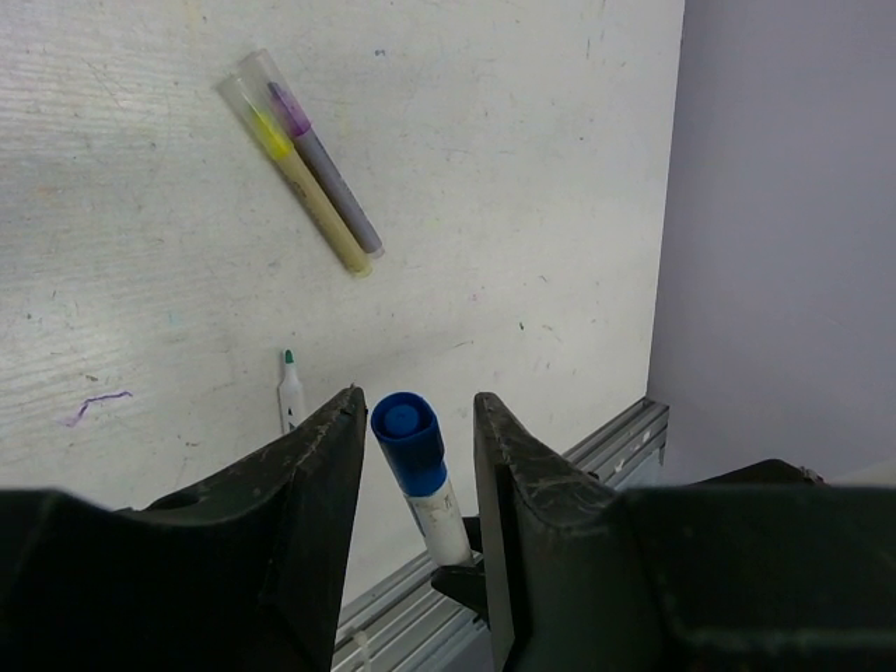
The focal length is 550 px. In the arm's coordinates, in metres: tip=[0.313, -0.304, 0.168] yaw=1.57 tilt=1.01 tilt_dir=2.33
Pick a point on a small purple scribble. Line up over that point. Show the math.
Small purple scribble: at (73, 420)
Going straight down, the gripper lands at: (172, 321)
Gap right in the picture ≈ -0.044 m
Gap up in the picture ≈ -0.035 m
Picture right, in the arm's axes = (cos(yaw), sin(yaw)) = (cos(1.57), sin(1.57)) = (0.001, 1.000)
Picture up, in the arm's axes = (-sin(yaw), cos(yaw)) = (-1.000, 0.001)
Move = gap right × picture right + gap up × picture up = -0.044 × (0.001, 1.000) + (-0.035) × (-1.000, 0.001) = (0.035, -0.044) m
Target = tip + move = (0.313, -0.304) + (0.035, -0.044) = (0.348, -0.348) m
Distance to move = √(0.035² + (-0.044)²) = 0.056 m
Lined up before moving (within 0.02 m)? 0.056 ≥ 0.02, so no
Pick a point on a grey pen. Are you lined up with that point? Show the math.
Grey pen: at (259, 66)
Going straight down, the gripper lands at: (172, 321)
Gap right in the picture ≈ 0.047 m
Gap up in the picture ≈ 0.111 m
Picture right, in the arm's axes = (cos(yaw), sin(yaw)) = (cos(1.57), sin(1.57)) = (0.001, 1.000)
Picture up, in the arm's axes = (-sin(yaw), cos(yaw)) = (-1.000, 0.001)
Move = gap right × picture right + gap up × picture up = 0.047 × (0.001, 1.000) + 0.111 × (-1.000, 0.001) = (-0.111, 0.047) m
Target = tip + move = (0.313, -0.304) + (-0.111, 0.047) = (0.202, -0.257) m
Distance to move = √((-0.111)² + 0.047²) = 0.121 m
Lined up (within 0.02 m)? 0.121 ≥ 0.02, so no
